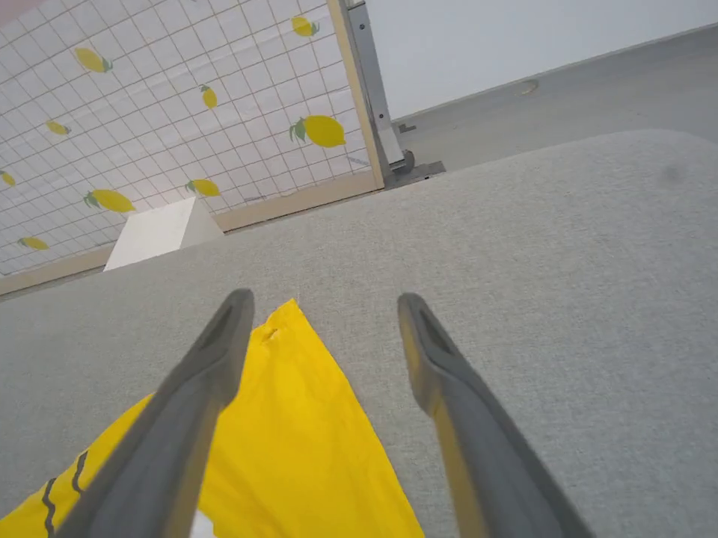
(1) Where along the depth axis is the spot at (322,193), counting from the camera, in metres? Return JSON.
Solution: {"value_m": 0.980}
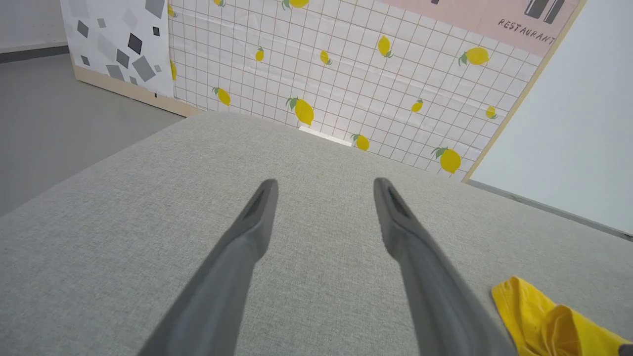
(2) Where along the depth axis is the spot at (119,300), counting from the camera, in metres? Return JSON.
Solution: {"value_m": 0.160}
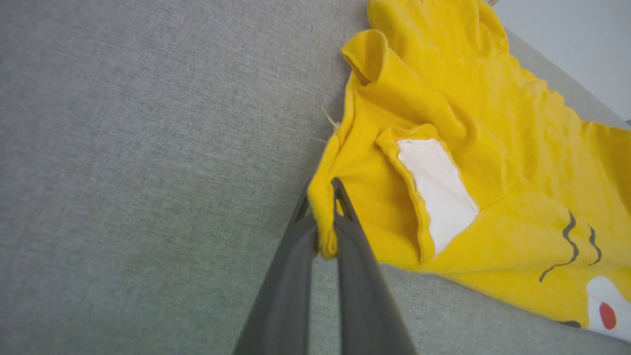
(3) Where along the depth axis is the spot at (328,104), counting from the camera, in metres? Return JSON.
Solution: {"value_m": 0.151}
